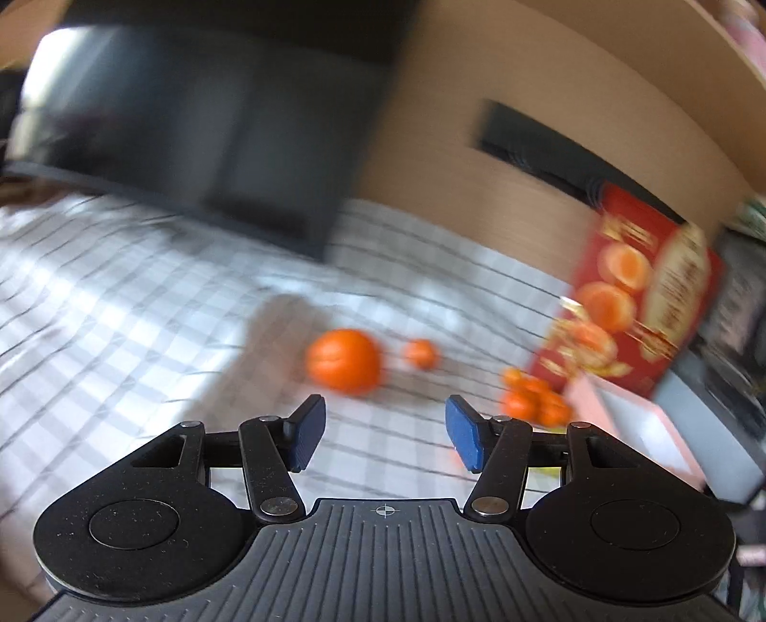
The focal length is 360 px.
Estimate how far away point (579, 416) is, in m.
0.437
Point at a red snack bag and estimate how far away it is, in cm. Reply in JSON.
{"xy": [636, 297], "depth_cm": 46.1}
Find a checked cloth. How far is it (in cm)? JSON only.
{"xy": [119, 297], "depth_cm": 28.6}
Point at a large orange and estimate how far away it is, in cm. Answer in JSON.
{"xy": [345, 359], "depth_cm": 32.1}
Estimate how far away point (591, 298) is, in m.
0.492
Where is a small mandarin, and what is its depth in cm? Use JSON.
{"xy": [422, 354], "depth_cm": 44.5}
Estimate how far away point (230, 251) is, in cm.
49.2
